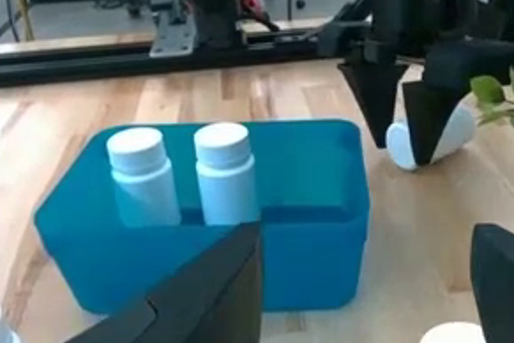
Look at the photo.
Is the bottle located at <228, 188> down or up from the teal basket located at <113, 259>, going by the image?
Up.

To get the teal basket located at <113, 259> to the white cap located at <225, 137>, which way does it have to go in the frame: down or up?
Up.

Quick check: is the white cap located at <225, 137> narrow enough for fingers that open to 2 centimetres? True or false?
False.

Which is it in the photo: is the white cap located at <225, 137> to the left or to the right of the teal basket located at <113, 259>?
Right.

Relative to the teal basket located at <113, 259>, tell me if the bottle located at <228, 188> is right or left in the image.
Right.

